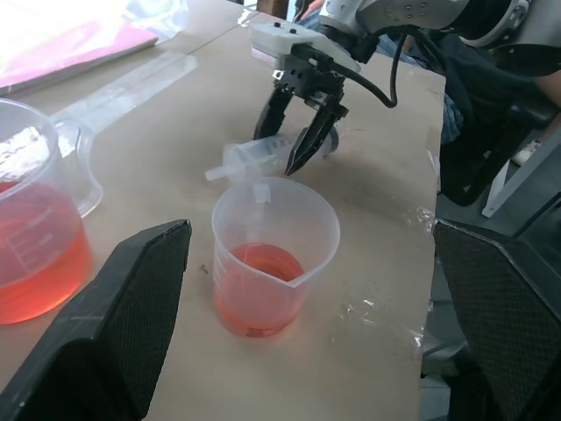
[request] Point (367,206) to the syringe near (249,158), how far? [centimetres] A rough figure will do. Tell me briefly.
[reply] 12 cm
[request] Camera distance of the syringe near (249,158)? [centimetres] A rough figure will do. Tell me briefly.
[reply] I'd say 32 cm.
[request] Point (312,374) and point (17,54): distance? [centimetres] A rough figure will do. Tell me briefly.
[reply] The distance is about 43 cm.
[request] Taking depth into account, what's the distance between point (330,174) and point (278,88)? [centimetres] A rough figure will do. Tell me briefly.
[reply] My estimate is 10 cm.
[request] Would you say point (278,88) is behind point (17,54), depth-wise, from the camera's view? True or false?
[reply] false
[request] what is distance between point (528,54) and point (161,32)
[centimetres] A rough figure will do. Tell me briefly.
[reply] Roughly 47 cm in a straight line.
